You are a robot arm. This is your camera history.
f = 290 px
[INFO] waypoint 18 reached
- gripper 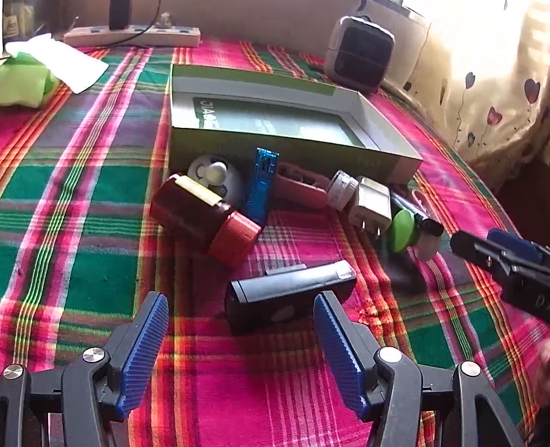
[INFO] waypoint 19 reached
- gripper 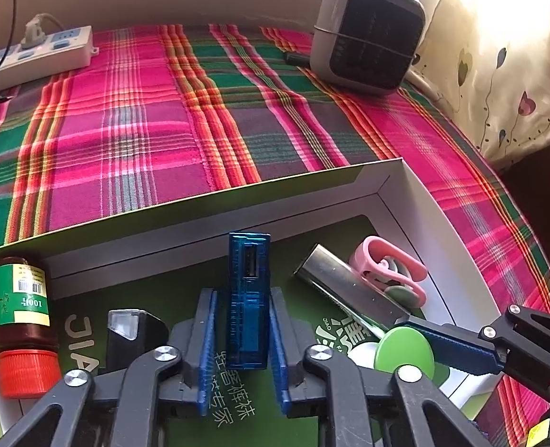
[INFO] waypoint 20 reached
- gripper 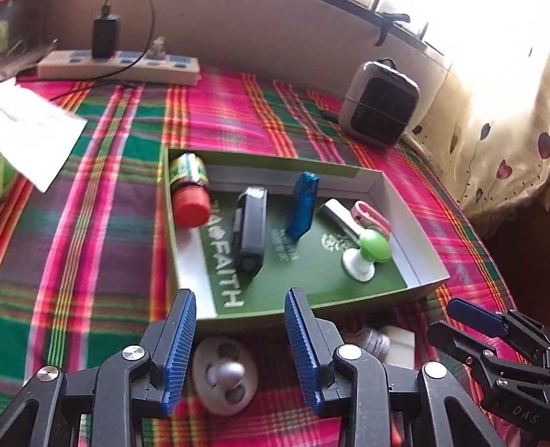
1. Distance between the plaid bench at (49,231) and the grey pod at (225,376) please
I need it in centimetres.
Around 15.9cm.
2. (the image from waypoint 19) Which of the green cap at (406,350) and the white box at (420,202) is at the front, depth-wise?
The green cap.
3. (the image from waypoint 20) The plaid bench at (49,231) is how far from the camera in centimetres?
Around 16.6cm.
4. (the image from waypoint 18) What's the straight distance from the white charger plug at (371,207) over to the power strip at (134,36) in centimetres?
Around 47.1cm.
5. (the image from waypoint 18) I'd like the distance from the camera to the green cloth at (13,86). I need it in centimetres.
Around 17.9cm.
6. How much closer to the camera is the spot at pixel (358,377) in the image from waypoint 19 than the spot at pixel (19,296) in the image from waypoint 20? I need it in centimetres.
5.7cm.
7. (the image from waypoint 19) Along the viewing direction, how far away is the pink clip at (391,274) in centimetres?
Around 14.2cm.
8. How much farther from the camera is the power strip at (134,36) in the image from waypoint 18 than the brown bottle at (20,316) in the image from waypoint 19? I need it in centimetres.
31.5cm.
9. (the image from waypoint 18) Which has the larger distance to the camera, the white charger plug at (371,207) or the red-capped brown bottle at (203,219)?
The white charger plug.
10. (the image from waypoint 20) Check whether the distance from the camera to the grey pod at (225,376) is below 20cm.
Yes.
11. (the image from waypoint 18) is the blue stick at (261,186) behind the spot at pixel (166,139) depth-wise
No.
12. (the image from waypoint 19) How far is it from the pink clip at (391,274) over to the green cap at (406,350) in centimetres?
Around 4.5cm.
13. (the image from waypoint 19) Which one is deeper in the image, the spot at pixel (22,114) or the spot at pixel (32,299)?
The spot at pixel (22,114).
